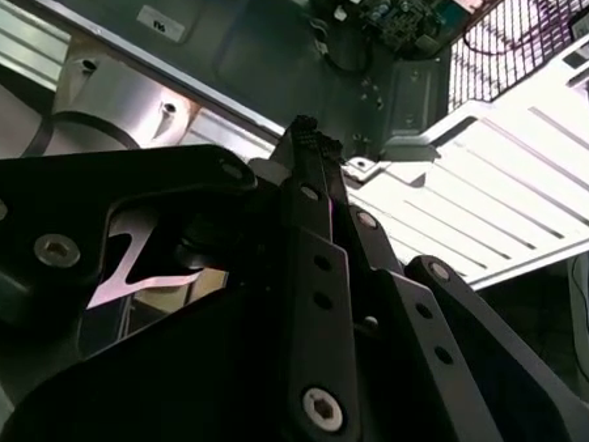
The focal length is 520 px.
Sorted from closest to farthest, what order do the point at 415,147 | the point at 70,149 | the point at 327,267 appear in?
the point at 327,267, the point at 415,147, the point at 70,149

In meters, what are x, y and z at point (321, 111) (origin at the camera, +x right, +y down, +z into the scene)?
(0.019, -0.079, 0.372)

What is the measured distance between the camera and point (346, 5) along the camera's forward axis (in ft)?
1.342

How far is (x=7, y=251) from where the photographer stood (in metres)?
0.068

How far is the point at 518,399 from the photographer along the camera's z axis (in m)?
0.097

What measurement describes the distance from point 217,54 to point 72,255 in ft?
0.983

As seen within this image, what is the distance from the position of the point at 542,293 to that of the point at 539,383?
2332 millimetres

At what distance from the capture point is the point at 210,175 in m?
0.104

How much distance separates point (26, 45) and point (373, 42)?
1.304 feet

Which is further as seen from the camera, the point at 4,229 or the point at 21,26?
the point at 21,26

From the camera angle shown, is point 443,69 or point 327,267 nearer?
point 327,267

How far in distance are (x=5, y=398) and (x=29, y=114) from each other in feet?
1.435

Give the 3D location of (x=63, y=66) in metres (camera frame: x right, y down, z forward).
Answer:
(-0.249, -0.167, 0.536)

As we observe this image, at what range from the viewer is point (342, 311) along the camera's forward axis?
0.083 meters

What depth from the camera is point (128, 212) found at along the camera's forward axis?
0.296 ft

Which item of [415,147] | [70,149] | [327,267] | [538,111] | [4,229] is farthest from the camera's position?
[538,111]

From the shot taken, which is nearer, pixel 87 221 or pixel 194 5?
pixel 87 221

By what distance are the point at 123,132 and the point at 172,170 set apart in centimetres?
43.1

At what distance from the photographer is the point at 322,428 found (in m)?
0.062

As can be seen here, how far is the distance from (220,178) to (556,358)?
233.3 centimetres

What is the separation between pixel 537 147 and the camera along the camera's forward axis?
0.537m

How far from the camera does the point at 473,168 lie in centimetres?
58.2

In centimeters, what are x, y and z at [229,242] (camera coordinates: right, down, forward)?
(-1.4, 0.4, 11.0)
